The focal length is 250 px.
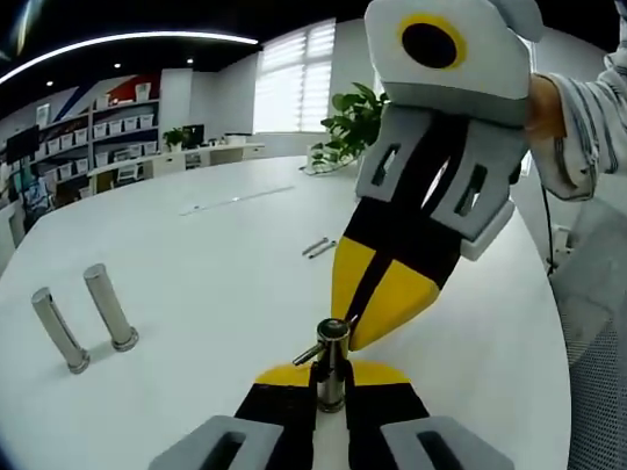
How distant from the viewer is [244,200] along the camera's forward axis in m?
0.49

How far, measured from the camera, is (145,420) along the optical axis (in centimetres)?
8.5

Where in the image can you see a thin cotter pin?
(308,354)

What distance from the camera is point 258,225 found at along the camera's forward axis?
0.36 m

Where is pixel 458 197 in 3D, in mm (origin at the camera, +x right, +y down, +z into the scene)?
(59, -16, 89)

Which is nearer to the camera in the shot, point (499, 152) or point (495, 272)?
point (499, 152)

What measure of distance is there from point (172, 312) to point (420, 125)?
0.730 feet

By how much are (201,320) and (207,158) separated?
4.52m

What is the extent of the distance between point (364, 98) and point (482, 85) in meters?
0.85

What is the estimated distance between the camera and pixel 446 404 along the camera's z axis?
108 millimetres

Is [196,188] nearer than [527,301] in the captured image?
No

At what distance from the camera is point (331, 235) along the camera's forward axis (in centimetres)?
33.8

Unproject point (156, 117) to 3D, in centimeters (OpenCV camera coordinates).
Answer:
(-312.5, -237.6, 375.4)

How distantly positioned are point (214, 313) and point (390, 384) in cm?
15.2

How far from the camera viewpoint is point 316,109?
10.070ft

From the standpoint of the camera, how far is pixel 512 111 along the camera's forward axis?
0.223 ft

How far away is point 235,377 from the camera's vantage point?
0.421 ft

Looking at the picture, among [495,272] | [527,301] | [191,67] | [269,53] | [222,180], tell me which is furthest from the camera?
[191,67]
